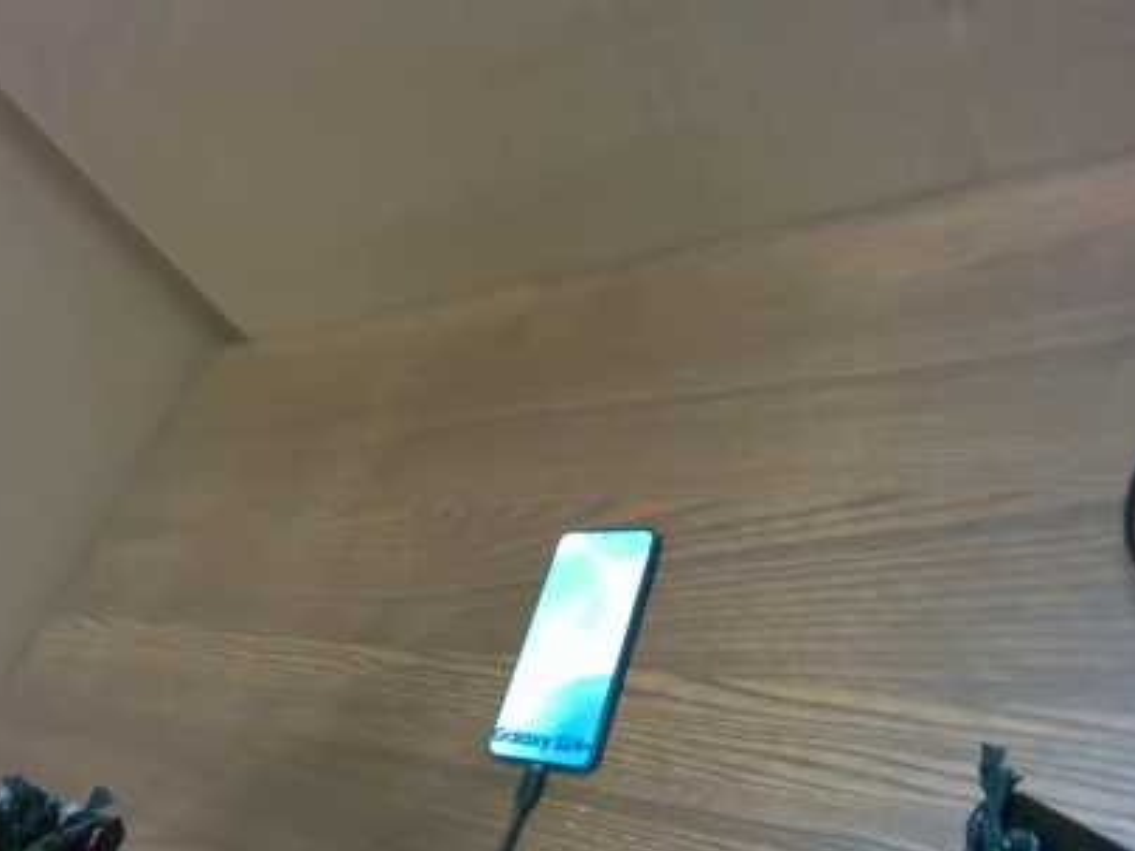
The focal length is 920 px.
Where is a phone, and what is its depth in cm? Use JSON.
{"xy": [554, 717], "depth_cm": 53.4}
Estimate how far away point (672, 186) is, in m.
0.710
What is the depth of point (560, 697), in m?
0.541
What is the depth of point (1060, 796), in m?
0.383
